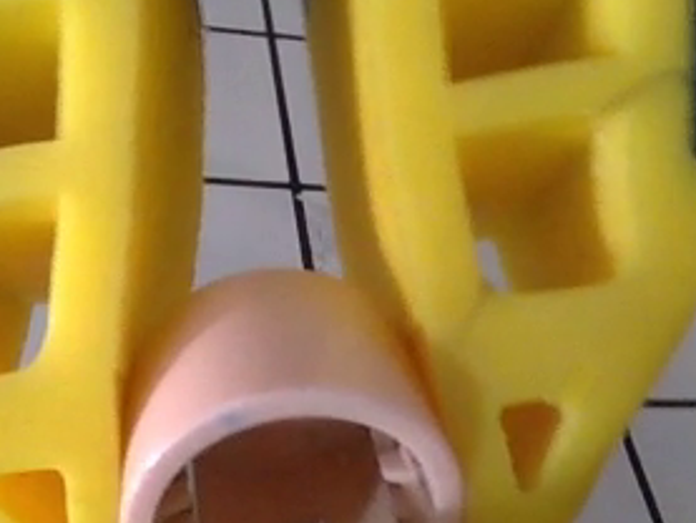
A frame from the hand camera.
estimated depth of the spot at pixel [342, 44] ... 6.4 cm
distance from the spot at pixel [556, 378] to the spot at pixel [561, 343] ... 0.2 cm
the spot at pixel [682, 290] camera depth ... 6.3 cm
the spot at pixel [556, 378] distance to camera ... 6.3 cm
